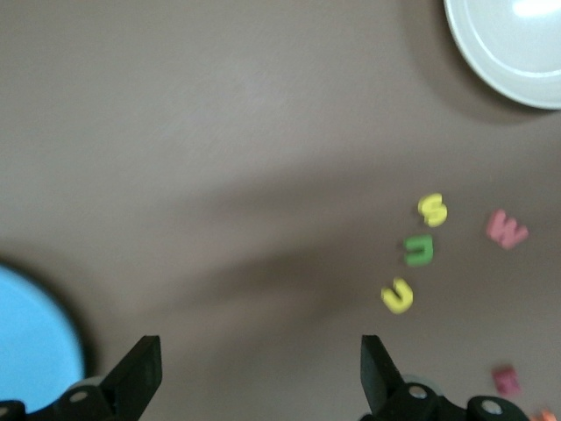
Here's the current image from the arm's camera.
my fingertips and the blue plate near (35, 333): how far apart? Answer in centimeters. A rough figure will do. Looks like 24 centimeters.
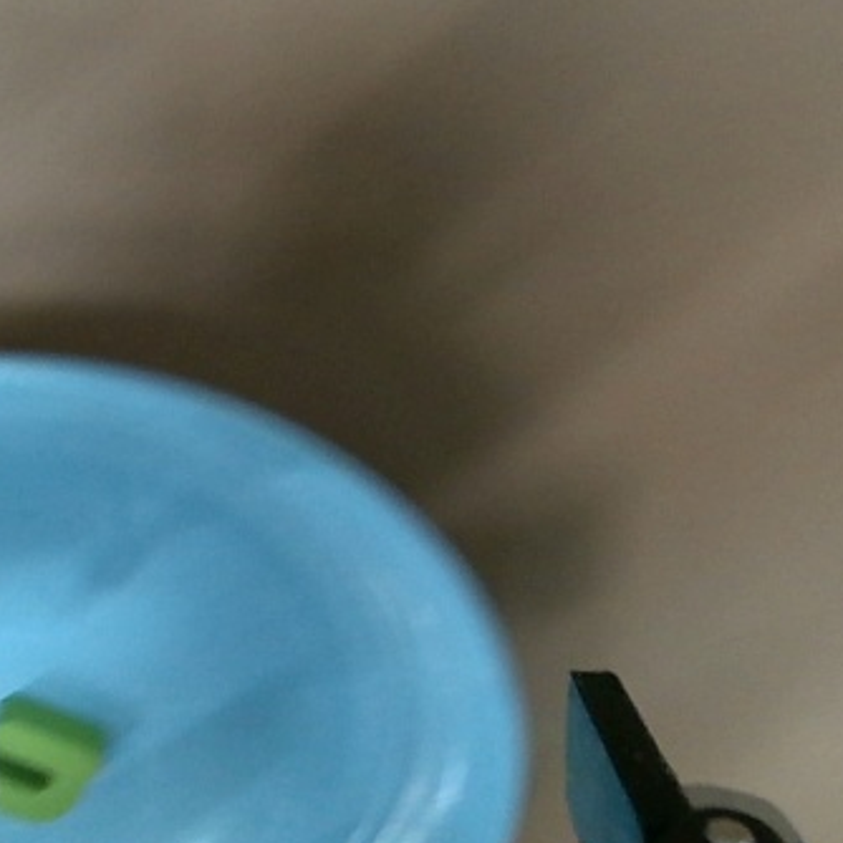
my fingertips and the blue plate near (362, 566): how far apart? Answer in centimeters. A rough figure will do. Looks like 3 centimeters.
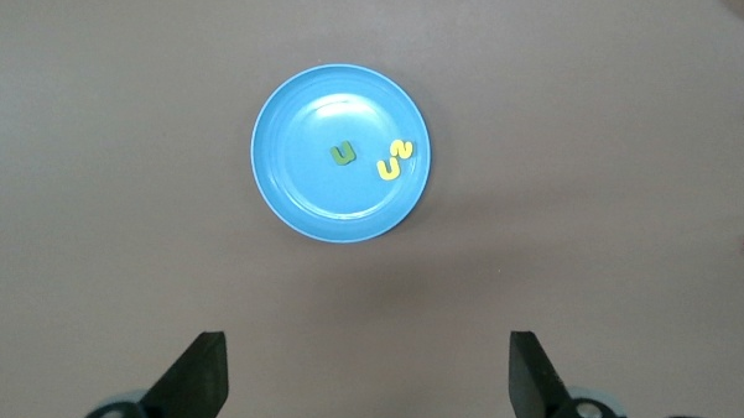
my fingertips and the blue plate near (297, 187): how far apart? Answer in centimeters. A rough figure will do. Looks like 40 centimeters.
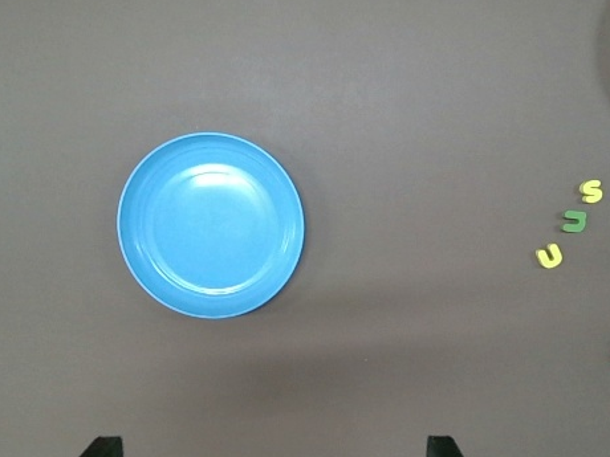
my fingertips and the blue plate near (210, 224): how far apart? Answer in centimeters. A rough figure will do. Looks like 42 centimeters.
